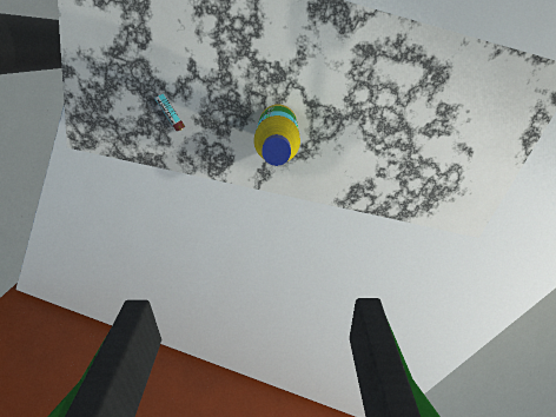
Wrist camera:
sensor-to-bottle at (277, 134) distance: 332 millimetres
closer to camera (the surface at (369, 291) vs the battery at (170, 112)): the battery at (170, 112)
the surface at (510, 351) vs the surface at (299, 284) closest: the surface at (299, 284)
